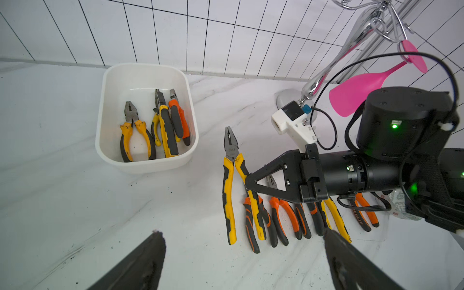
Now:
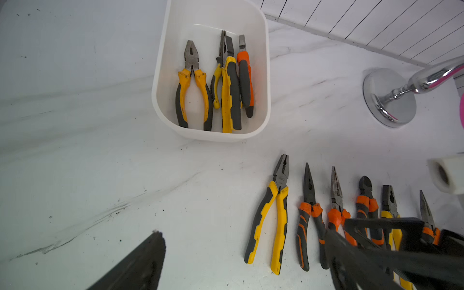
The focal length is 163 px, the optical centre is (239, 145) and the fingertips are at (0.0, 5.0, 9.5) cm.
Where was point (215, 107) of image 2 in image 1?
[156, 145]
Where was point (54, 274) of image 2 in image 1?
out of view
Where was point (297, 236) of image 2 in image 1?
[246, 226]
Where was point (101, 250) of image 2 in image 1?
out of view
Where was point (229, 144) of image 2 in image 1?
[175, 170]
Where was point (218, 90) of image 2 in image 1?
[158, 132]
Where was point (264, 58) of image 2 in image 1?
[189, 101]
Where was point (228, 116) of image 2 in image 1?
[166, 147]
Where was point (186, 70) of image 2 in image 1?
[127, 123]
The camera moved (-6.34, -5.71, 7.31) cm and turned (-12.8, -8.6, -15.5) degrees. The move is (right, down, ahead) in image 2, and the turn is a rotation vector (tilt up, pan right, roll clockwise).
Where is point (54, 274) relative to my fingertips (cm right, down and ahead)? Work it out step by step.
Same point in image 1: out of view, so can't triangulate
Estimated depth ≈ 19.0 cm
Right of the camera ≈ -21.7 cm
Down from the camera ≈ 14.0 cm
Offset = (right, down, depth) - fingertips = (-21.7, 14.0, 19.0) - (0.0, 5.0, 9.5) = (-21.7, 9.0, 9.5) cm
Would closing now pinch that exact spot? no
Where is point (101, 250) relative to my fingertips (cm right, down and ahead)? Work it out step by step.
Same point in image 1: out of view, so can't triangulate
Estimated depth ≈ 20.6 cm
Right of the camera ≈ -17.6 cm
Down from the camera ≈ 12.4 cm
Offset = (right, down, depth) - fingertips = (-17.6, 12.4, 20.6) - (0.0, 5.0, 9.5) = (-17.6, 7.4, 11.1) cm
Would closing now pinch that exact spot? no
